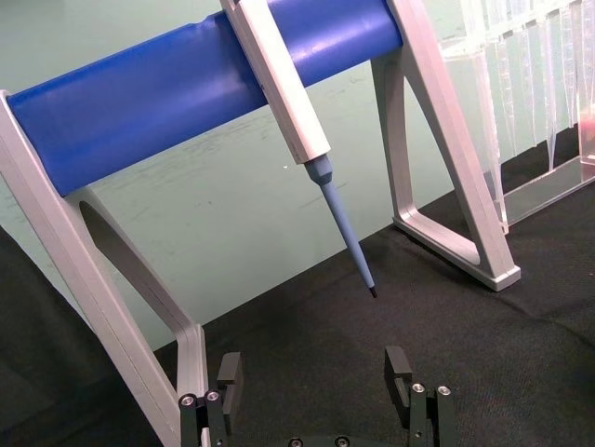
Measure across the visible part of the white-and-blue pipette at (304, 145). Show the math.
Real size: about 2.4 cm
Edge pixels: (291, 152), (325, 136)
Size in the image = sqrt((325 - 291)^2 + (152 - 136)^2) = 38 px
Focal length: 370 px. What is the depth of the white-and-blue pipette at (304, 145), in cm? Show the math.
Distance from the camera = focal length * real size / size in the image = 370 * 2.4 / 38 = 23.4 cm
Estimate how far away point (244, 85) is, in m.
0.240
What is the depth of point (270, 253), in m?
0.749
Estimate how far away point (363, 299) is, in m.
0.355
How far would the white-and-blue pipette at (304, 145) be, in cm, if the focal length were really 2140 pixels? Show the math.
Distance from the camera = focal length * real size / size in the image = 2140 * 2.4 / 38 = 135.2 cm
